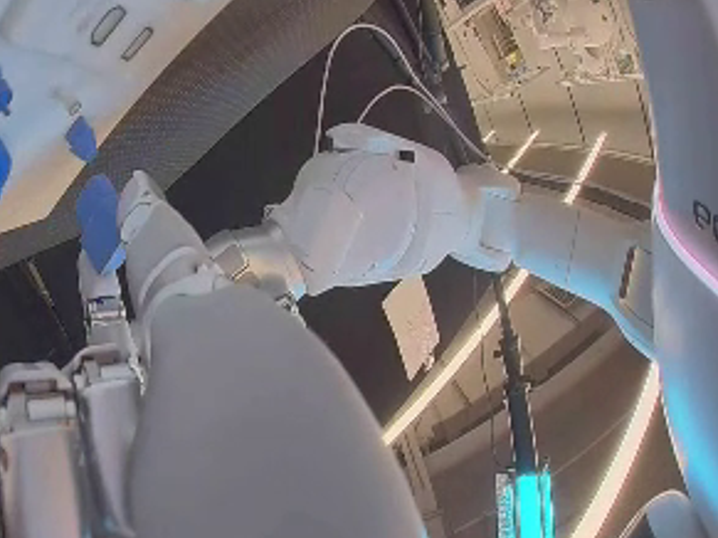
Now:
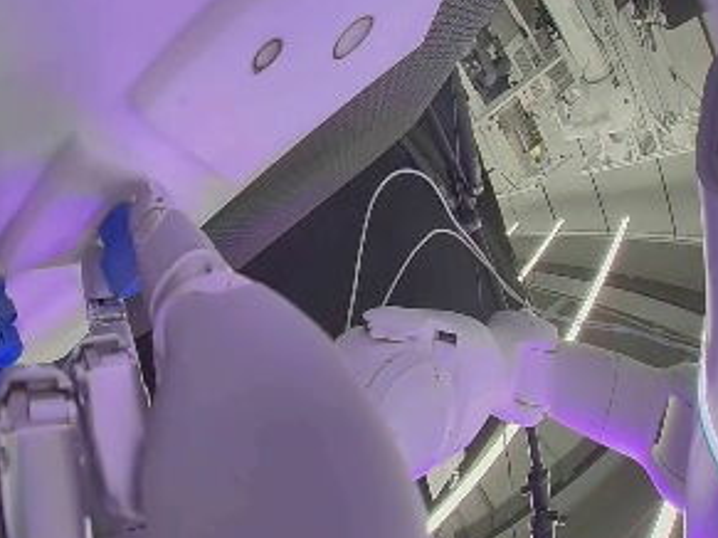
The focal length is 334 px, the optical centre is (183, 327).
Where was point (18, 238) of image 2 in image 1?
[18, 8]
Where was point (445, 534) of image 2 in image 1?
[423, 427]
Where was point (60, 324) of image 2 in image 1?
[42, 158]
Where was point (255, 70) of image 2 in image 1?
out of view
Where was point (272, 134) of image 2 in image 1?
out of view
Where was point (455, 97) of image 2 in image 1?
out of view
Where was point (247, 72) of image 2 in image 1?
out of view
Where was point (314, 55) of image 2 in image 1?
out of view
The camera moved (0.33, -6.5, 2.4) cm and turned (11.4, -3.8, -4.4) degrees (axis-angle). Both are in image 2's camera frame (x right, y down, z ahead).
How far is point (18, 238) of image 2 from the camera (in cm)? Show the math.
Match in image 1: (18, 8)
Lens distortion: too large to triangulate
Depth ~ 10.7 cm
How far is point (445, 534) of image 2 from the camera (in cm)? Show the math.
Match in image 1: (423, 427)
Lens distortion: too large to triangulate
Depth ~ 246.2 cm
